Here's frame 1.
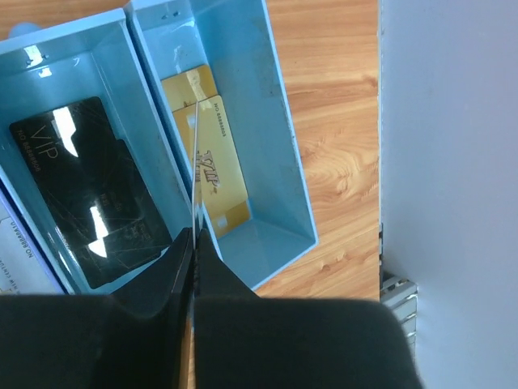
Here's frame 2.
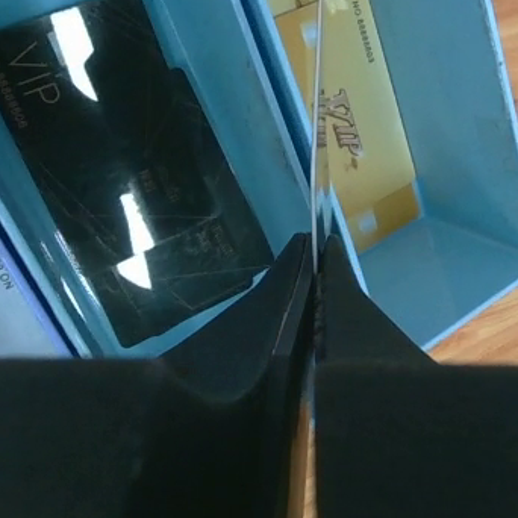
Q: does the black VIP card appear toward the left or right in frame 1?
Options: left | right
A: left
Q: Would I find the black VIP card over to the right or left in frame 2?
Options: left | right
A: left
